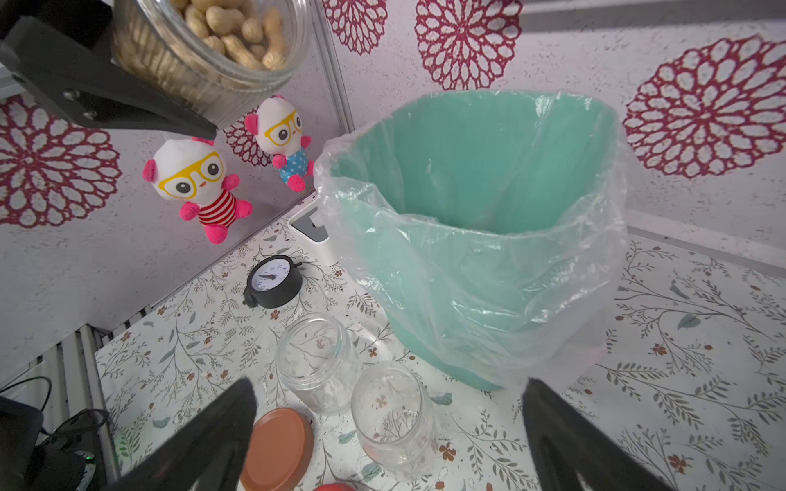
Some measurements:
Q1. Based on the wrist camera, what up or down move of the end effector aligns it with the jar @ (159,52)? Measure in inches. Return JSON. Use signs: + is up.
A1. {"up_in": 4.1}

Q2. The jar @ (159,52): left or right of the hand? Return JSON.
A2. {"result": "left"}

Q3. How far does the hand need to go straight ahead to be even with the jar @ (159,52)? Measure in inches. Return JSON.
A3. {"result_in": 3.9}

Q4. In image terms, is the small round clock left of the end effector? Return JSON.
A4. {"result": true}

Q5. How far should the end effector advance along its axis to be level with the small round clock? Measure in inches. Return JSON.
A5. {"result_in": 13.4}

